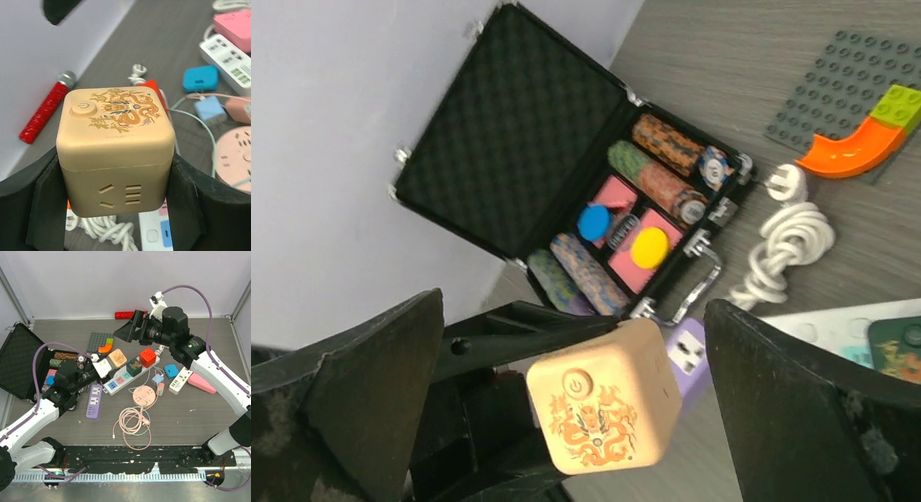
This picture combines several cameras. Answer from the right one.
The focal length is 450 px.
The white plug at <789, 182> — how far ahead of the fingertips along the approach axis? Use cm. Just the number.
23.3
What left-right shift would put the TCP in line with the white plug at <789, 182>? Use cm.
right by 19.5
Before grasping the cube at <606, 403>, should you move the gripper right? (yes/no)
Yes
